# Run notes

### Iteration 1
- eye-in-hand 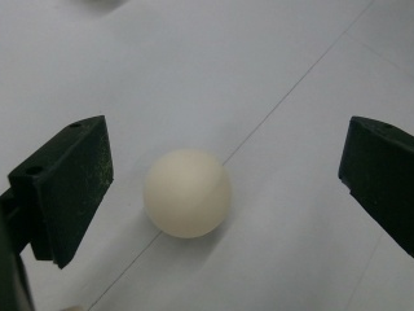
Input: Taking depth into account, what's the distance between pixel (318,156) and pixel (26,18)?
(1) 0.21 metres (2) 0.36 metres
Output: 1

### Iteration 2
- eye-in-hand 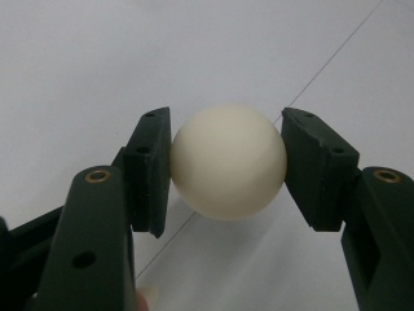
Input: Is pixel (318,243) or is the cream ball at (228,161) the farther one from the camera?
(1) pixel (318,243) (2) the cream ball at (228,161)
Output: 1
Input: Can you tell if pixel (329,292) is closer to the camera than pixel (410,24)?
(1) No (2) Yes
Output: 2
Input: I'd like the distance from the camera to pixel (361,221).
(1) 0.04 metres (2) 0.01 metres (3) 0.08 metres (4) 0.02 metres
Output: 3
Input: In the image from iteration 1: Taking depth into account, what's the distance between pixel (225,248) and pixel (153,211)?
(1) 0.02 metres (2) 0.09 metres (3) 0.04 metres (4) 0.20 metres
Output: 3

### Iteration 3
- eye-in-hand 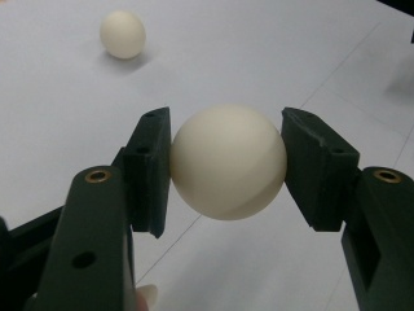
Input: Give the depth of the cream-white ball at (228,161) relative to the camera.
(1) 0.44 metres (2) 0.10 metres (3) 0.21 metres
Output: 2
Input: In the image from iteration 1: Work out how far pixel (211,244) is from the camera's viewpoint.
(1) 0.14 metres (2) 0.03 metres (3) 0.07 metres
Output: 1
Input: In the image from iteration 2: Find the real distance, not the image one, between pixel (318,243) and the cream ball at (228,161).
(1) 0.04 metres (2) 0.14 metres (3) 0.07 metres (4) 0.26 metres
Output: 3
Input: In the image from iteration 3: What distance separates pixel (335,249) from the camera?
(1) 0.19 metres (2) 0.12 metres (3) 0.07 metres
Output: 1
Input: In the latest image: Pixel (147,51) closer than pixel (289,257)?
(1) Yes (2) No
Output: 2
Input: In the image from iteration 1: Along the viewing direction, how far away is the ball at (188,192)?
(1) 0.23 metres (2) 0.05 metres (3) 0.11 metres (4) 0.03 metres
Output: 3
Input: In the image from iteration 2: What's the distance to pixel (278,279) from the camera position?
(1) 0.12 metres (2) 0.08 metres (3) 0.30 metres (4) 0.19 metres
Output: 1
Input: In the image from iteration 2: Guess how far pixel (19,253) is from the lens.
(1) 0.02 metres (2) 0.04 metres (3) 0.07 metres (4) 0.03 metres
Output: 3
